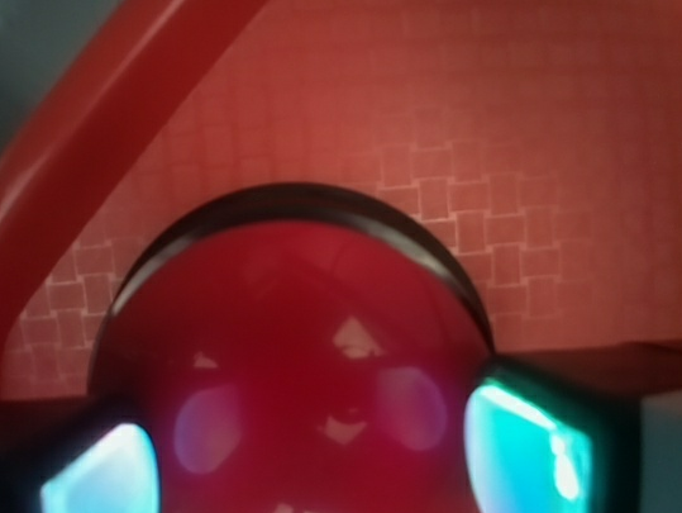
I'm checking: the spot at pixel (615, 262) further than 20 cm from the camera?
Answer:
Nope.
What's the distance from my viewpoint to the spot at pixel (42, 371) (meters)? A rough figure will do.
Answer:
Approximately 0.09 m.
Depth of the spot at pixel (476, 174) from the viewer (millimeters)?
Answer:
Approximately 98 mm.
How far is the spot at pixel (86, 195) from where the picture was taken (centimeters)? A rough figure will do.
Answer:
Approximately 9 cm.
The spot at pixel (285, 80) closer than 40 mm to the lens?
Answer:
Nope.
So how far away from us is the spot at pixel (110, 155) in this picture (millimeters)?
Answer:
Approximately 86 mm.
